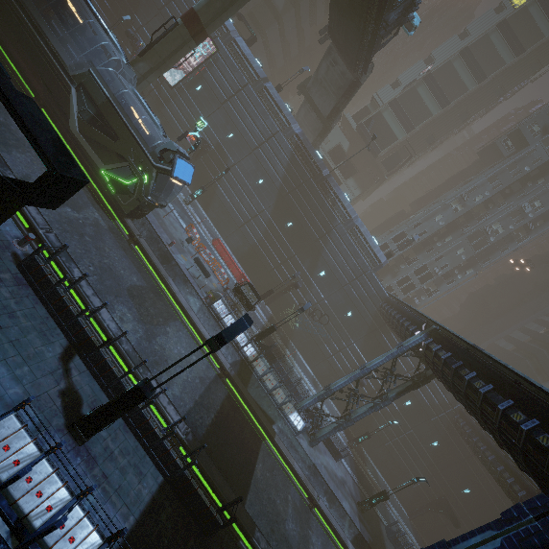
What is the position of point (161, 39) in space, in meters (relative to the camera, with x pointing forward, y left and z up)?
(21.02, 7.52, 15.65)

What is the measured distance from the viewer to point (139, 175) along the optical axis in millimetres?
17655

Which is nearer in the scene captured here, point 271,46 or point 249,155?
point 249,155

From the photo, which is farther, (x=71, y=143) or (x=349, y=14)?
(x=349, y=14)

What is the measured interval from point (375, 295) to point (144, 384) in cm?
2930

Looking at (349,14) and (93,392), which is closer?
(93,392)

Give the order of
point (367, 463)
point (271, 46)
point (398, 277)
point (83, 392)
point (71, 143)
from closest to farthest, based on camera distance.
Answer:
1. point (83, 392)
2. point (71, 143)
3. point (367, 463)
4. point (398, 277)
5. point (271, 46)

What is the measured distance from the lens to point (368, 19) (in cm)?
2251

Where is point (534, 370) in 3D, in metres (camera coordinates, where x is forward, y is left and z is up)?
(46.67, -40.55, -15.09)

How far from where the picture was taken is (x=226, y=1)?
20884mm

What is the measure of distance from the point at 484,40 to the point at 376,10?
1452 inches

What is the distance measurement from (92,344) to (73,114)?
14.8 metres

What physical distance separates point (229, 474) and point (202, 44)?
1572 inches

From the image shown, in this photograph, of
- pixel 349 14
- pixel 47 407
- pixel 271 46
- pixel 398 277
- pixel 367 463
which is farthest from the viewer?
pixel 271 46

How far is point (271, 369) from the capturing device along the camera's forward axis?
20780 mm

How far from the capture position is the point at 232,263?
30516 mm

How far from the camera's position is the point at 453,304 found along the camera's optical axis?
76487mm

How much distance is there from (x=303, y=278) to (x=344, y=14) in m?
23.4

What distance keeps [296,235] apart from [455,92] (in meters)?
35.8

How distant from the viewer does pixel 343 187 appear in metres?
51.8

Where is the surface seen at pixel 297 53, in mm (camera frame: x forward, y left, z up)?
(55381, -4048, 39344)

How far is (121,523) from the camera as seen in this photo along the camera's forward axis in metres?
8.11

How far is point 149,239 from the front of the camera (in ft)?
67.8
